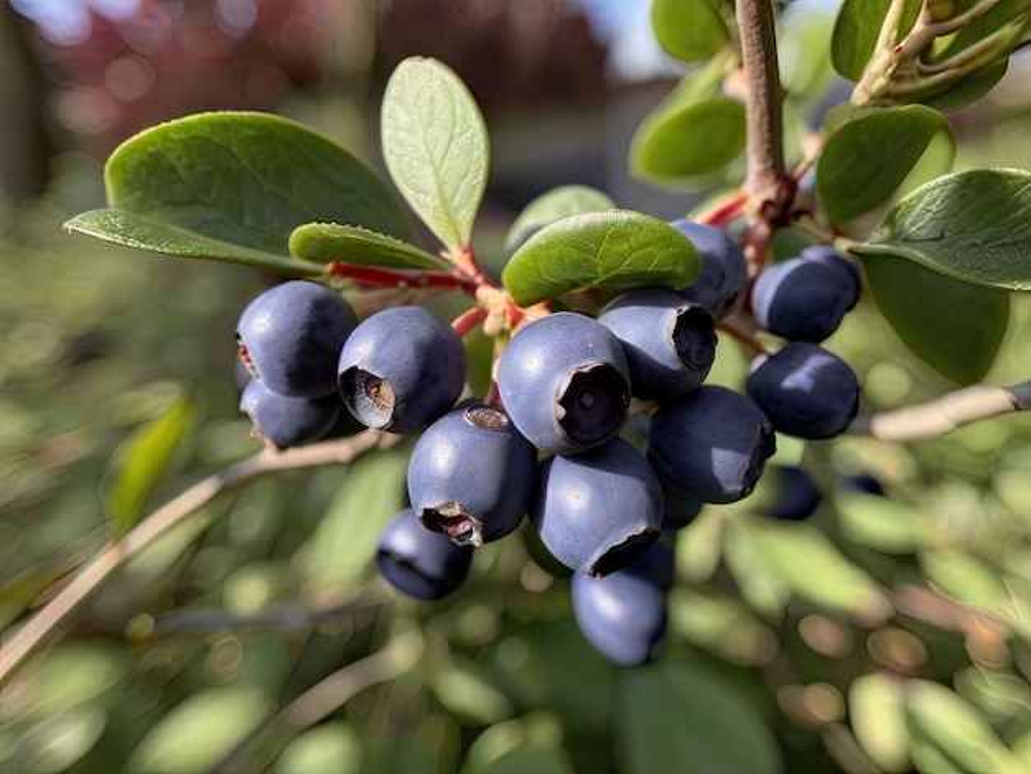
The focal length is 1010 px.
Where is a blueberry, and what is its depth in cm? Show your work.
Pixel: (565, 382)
Edges: (542, 318), (587, 448)
Size in the image = sqrt((587 - 542)**2 + (448 - 318)**2) = 138 px
Real size ~ 1.2 cm
Depth = focal length * real size / size in the image = 1010 * 1.2 / 138 = 8.8 cm
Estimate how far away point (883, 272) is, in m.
0.109
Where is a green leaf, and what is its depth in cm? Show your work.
Pixel: (247, 178)
Edges: (109, 165), (396, 201)
Size in the image = sqrt((396 - 109)**2 + (201 - 165)**2) = 289 px
Real size ~ 3.1 cm
Depth = focal length * real size / size in the image = 1010 * 3.1 / 289 = 10.8 cm
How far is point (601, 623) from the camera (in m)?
0.128
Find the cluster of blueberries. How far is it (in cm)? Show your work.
Pixel: (569, 419)
Edges: (257, 428), (855, 409)
Size in the image = sqrt((855 - 257)**2 + (428 - 409)**2) = 598 px
Real size ~ 5.8 cm
Depth = focal length * real size / size in the image = 1010 * 5.8 / 598 = 9.8 cm
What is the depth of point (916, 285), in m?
0.109
